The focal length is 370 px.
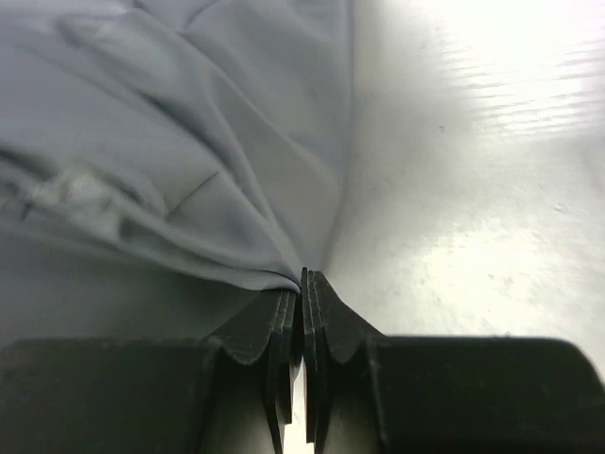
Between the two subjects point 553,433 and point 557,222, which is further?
point 557,222

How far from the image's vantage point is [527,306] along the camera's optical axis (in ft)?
0.780

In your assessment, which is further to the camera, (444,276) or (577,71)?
(444,276)

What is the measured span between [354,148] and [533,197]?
123 mm

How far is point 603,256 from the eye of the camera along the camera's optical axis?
20.7cm

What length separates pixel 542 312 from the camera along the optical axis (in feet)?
0.766

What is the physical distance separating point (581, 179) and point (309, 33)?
0.186 meters

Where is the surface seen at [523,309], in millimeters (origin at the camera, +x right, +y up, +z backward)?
(145, -55, -240)

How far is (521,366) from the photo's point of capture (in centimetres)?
3.2

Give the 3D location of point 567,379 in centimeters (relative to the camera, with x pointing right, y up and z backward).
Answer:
(2.2, -1.3, -3.1)

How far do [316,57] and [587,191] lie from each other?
18.2cm

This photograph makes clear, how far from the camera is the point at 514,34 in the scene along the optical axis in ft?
0.669

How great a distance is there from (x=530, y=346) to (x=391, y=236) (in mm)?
256

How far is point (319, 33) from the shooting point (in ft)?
0.811

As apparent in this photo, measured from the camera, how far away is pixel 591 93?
19.1cm

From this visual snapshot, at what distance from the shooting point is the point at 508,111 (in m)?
0.216

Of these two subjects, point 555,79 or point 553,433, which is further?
point 555,79
